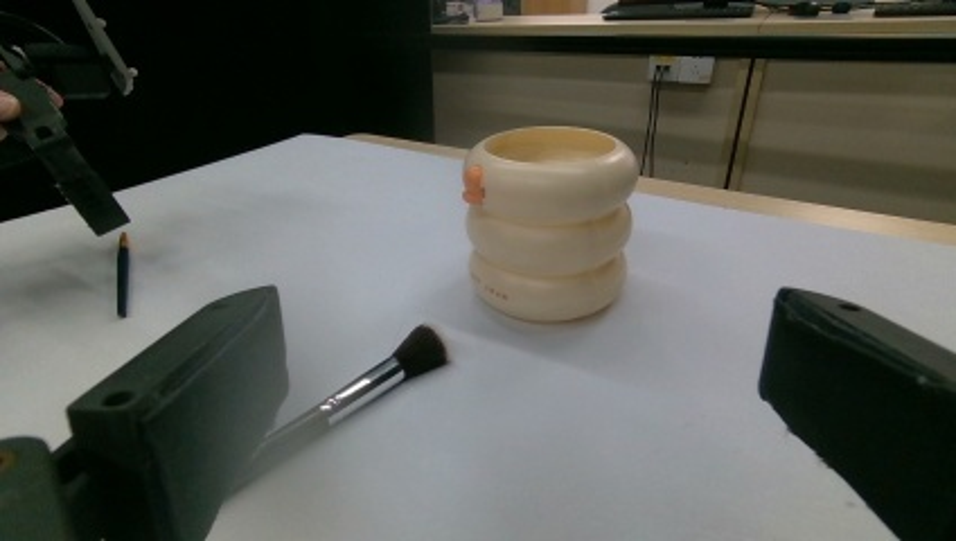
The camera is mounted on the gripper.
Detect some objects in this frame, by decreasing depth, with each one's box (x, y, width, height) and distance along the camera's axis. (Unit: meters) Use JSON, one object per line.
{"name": "white power outlet", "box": [647, 54, 68, 29], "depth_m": 1.373}
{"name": "black pencil", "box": [117, 232, 14, 86], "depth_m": 0.395}
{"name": "makeup brush", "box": [234, 325, 215, 166], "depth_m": 0.263}
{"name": "cream ribbed cup", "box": [462, 126, 176, 196], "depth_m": 0.259}

